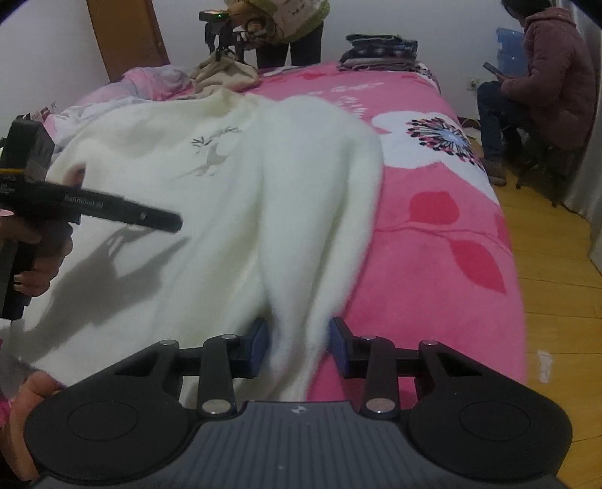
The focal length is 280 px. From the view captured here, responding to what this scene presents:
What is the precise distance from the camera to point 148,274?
23.6cm

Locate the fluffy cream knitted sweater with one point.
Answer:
[226, 211]

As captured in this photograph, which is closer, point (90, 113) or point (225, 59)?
point (90, 113)

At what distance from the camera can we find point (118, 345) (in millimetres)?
185

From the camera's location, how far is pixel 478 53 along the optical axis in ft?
3.577

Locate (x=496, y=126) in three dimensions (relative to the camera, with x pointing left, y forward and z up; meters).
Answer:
(-0.887, 0.944, 0.589)

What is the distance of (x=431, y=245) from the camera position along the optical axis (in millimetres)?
202

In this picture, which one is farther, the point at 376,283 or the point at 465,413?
the point at 376,283

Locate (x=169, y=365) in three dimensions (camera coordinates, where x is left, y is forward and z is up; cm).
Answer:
(4.0, 7.4, -3.3)

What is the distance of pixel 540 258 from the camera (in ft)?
2.342

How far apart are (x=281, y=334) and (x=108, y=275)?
221 millimetres

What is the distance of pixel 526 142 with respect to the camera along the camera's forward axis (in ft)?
3.062

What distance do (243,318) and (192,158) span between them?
0.349m

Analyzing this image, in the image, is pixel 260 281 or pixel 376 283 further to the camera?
pixel 376 283

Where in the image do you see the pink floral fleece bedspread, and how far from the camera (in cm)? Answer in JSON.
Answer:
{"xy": [444, 241], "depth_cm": 20.3}

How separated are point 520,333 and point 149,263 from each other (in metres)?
0.313

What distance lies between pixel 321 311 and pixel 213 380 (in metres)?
0.086

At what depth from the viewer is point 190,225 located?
10.70 inches

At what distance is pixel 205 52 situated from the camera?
1625mm
